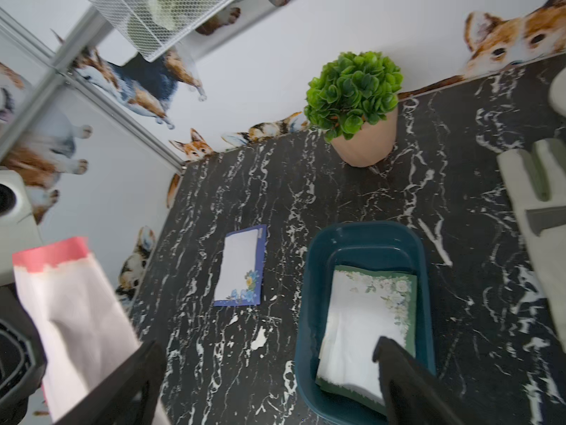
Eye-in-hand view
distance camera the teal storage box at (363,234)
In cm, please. Roughly 39.5 centimeters.
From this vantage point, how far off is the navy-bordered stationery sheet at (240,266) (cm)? Somewhere near 52.9 centimeters.
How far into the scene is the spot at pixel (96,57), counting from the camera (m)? Its depth is about 0.584 meters.
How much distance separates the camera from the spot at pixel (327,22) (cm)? It's roughly 44.8 centimeters from the lens.
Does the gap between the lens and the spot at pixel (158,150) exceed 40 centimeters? yep
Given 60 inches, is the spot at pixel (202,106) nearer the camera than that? yep
